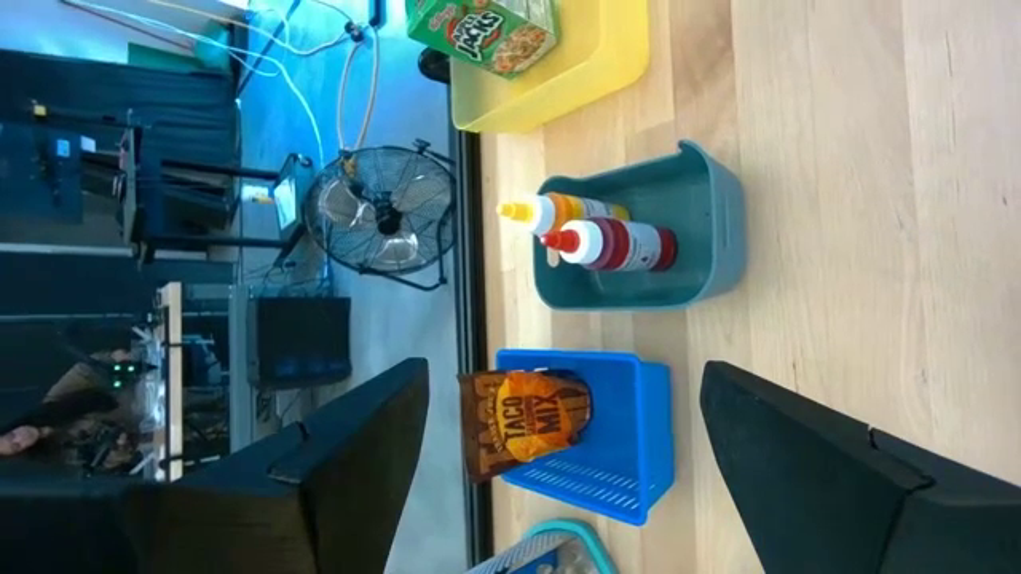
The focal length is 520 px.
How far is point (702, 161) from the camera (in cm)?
33.7
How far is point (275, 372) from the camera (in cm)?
262.7
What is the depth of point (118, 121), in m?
3.675
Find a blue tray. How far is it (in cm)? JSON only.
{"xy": [608, 475], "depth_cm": 41.4}
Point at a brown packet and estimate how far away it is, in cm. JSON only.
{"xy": [527, 408], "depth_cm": 40.9}
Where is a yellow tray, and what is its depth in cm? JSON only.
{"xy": [597, 61], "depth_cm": 37.1}
